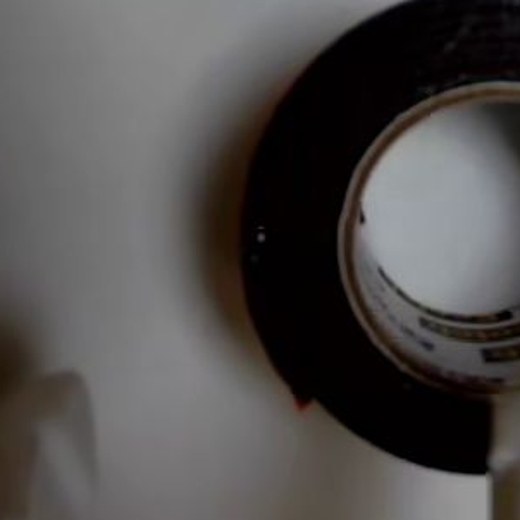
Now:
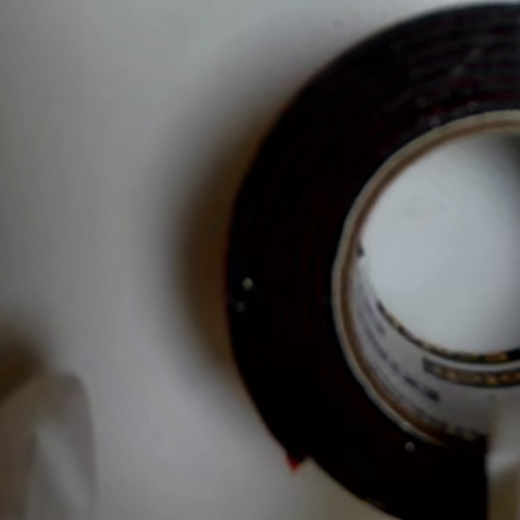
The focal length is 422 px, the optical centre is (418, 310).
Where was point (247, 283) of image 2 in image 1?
moved
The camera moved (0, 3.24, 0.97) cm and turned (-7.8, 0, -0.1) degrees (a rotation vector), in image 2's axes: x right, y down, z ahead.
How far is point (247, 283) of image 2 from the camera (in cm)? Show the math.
Same point in image 1: it moved, so can't triangulate
Depth ≈ 10.0 cm
